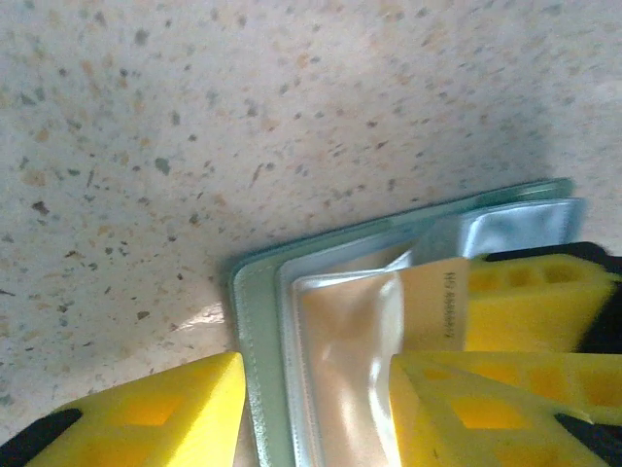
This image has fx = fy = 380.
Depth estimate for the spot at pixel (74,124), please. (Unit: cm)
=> 8.3 cm.
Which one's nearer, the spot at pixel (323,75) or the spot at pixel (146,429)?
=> The spot at pixel (146,429).
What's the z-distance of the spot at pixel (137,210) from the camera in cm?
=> 9.3 cm.
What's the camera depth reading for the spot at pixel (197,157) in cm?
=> 9.7 cm.
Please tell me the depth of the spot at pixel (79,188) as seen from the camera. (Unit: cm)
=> 8.6 cm.
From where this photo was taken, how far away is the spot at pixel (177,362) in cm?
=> 10.9 cm.
